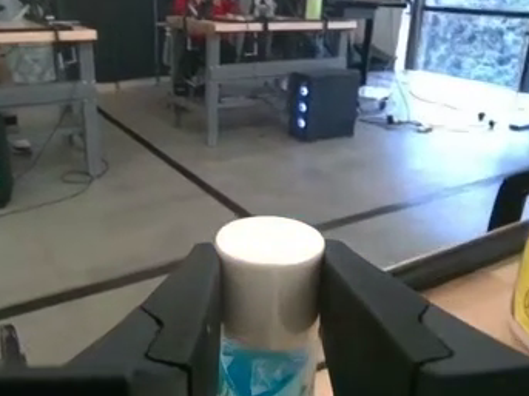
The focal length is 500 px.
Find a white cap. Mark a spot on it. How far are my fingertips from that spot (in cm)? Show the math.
Where the fingertips would meet: pixel (271, 262), depth ~ 11.0 cm
White cap: pixel (272, 247), depth ~ 9.8 cm
Ahead = object depth - fingertip depth = 9.8 - 11.0 = -1.2 cm
Right of the fingertips ~ -0.1 cm
Down from the fingertips ~ -0.5 cm
Straight-line distance = sqrt(ahead**2 + right**2 + down**2) = sqrt((-1.2)**2 + (-0.1)**2 + (-0.5)**2) = 1.3 cm
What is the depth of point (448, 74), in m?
5.235
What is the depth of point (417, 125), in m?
4.229
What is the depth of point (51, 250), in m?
2.239
